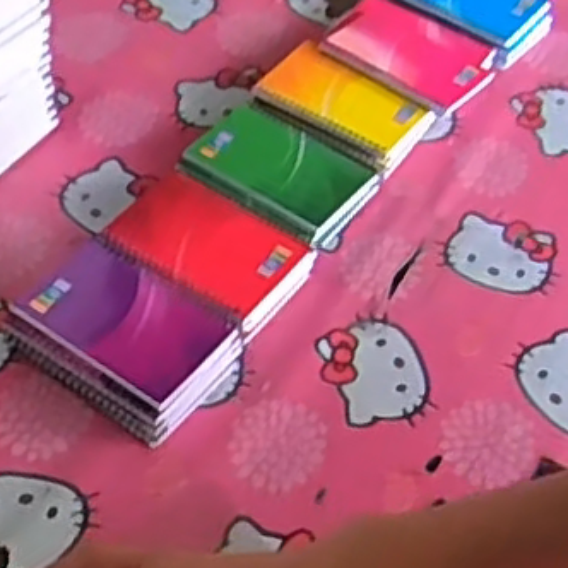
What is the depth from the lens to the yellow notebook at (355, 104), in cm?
86.2
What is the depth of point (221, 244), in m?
0.747
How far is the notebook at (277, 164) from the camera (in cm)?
82.7
